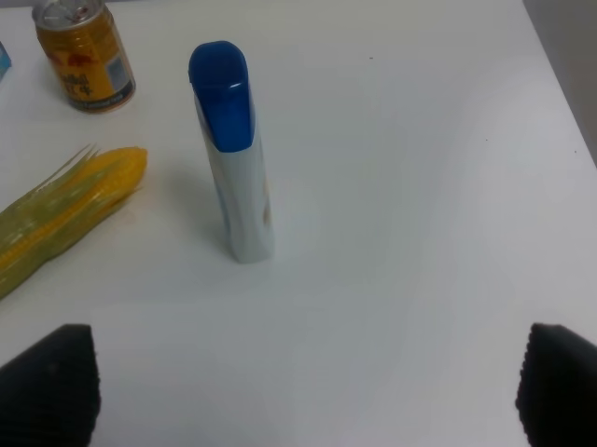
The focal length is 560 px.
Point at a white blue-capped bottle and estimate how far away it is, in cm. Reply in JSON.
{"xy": [231, 154], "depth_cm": 32.7}
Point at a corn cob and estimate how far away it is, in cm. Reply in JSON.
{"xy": [64, 218], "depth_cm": 42.1}
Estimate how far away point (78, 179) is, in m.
0.431
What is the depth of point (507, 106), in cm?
52.3
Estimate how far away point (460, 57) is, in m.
0.567
